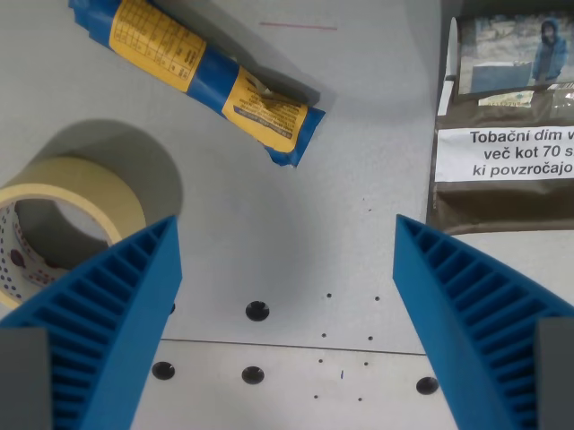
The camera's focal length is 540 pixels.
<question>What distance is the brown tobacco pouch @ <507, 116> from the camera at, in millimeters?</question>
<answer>342 mm.</answer>
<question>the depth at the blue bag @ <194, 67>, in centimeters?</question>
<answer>30.0 cm.</answer>
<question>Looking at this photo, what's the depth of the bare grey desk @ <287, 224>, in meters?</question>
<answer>0.377 m.</answer>
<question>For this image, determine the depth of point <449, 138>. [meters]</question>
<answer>0.350 m.</answer>
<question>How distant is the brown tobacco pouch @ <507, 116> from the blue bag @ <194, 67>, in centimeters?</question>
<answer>19.4 cm.</answer>
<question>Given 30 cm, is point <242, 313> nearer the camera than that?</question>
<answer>No.</answer>
